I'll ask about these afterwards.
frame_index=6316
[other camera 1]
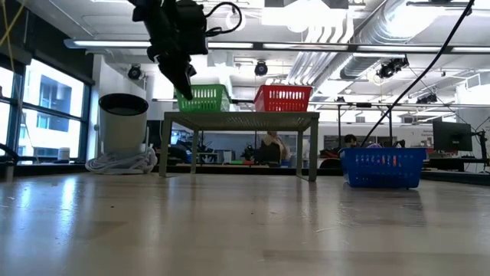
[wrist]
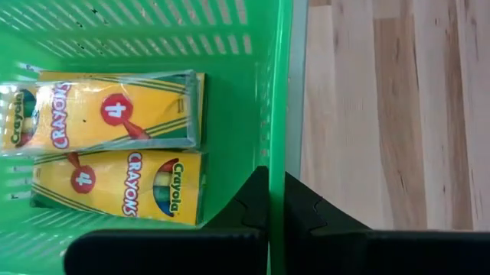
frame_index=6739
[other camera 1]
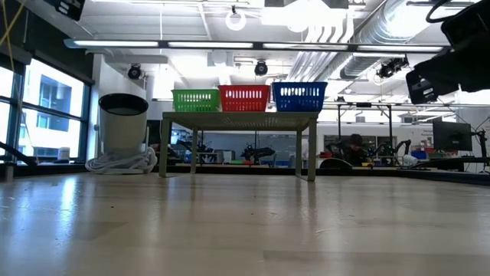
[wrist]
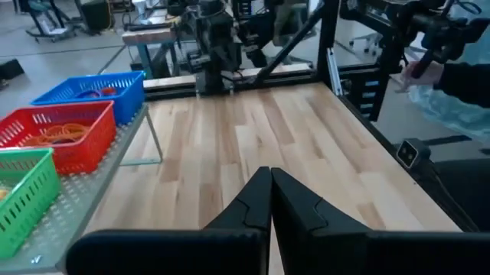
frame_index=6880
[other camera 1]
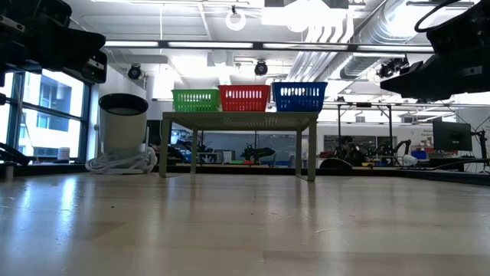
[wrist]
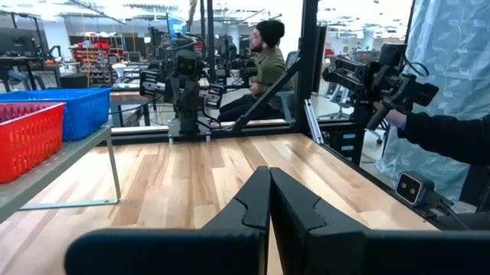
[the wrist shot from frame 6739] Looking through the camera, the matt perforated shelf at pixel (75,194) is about 11.8in away.
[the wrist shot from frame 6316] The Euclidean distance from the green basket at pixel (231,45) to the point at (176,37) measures 1.6in.
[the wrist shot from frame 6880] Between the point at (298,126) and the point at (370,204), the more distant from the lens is the point at (298,126).
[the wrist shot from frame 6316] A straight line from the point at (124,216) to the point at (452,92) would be 13.0in long.
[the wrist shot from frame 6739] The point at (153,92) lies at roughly 30.6in from the camera.
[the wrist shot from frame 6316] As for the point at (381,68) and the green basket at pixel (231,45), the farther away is the point at (381,68).
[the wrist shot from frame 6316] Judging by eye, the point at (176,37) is 7.1in from the camera.
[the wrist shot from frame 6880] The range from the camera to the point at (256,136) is 30.9in.
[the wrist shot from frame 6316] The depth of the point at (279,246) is 3.0in.
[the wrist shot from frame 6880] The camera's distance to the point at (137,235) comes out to 1.3in.
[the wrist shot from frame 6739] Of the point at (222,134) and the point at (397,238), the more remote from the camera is the point at (222,134).
